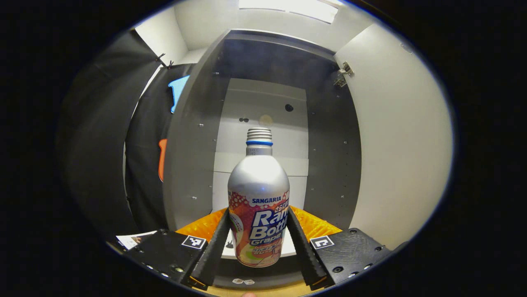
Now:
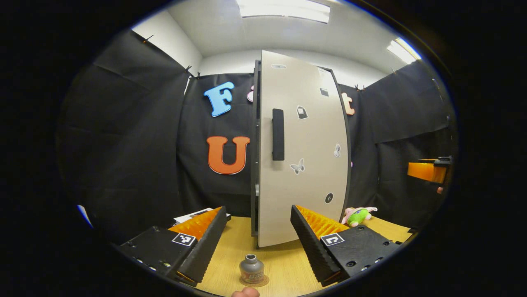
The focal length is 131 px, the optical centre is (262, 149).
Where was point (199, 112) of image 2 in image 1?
[158, 106]
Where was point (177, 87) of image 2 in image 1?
[142, 75]
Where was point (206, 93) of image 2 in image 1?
[170, 84]
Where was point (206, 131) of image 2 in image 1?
[160, 131]
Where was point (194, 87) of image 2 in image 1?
[161, 77]
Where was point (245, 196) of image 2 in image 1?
hidden
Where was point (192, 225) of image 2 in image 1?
on the gripper
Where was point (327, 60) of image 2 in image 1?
hidden
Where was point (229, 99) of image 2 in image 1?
hidden
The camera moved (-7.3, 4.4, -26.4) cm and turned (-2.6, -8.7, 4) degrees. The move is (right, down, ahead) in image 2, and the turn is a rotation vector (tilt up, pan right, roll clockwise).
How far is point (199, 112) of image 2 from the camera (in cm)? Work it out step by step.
Match in image 1: (158, 106)
Lens distortion: too large to triangulate
Depth ≈ 91.5 cm
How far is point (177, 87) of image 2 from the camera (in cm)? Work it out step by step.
Match in image 1: (142, 75)
Lens distortion: too large to triangulate
Depth ≈ 79.6 cm
